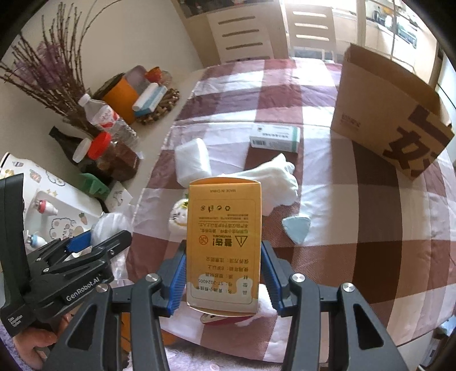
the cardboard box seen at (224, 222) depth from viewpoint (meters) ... 0.098
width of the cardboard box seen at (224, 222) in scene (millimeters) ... 43
